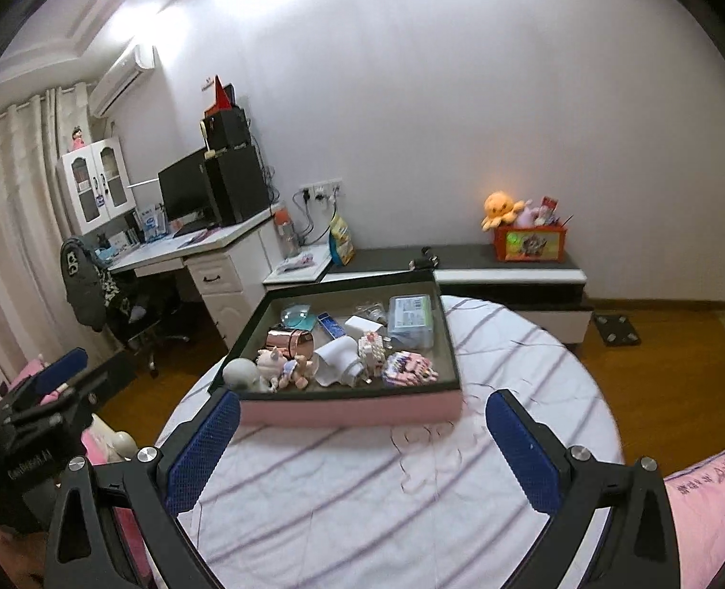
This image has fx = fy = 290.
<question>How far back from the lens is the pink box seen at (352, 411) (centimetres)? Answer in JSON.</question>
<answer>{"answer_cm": 27.5}</answer>
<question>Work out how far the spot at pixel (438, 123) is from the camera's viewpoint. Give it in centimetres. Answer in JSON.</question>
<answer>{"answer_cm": 115.0}</answer>
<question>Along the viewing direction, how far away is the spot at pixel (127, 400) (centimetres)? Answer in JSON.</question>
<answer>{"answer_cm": 137.1}</answer>
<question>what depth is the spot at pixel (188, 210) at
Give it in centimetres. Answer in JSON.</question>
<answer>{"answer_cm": 153.8}</answer>
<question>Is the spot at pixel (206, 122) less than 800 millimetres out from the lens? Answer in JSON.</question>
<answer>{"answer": false}</answer>
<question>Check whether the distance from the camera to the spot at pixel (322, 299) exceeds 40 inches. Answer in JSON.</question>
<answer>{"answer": false}</answer>
